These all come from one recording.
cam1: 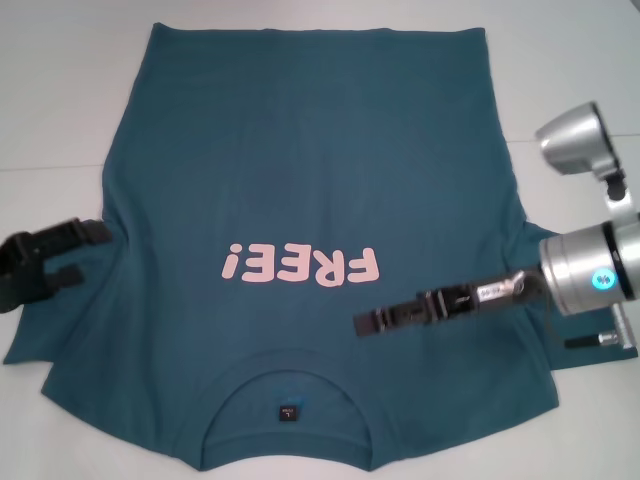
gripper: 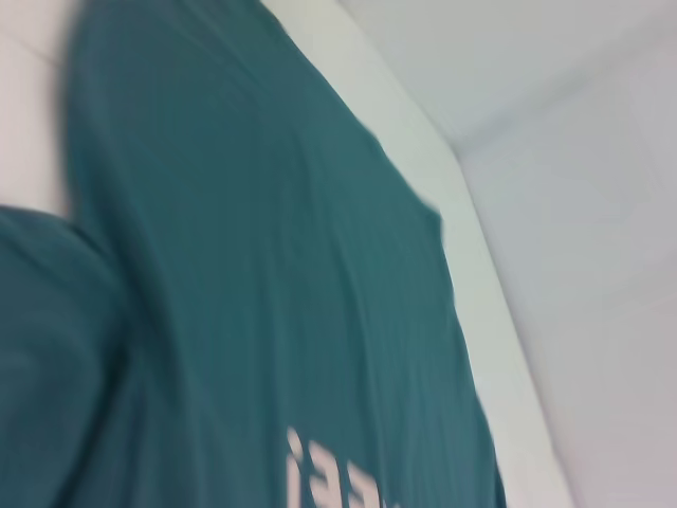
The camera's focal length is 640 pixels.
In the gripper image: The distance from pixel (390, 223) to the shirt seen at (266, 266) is 30 centimetres.
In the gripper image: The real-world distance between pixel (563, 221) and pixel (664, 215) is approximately 15 centimetres.
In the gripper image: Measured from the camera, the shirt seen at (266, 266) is 43 centimetres away.
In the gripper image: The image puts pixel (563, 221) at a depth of 110 centimetres.
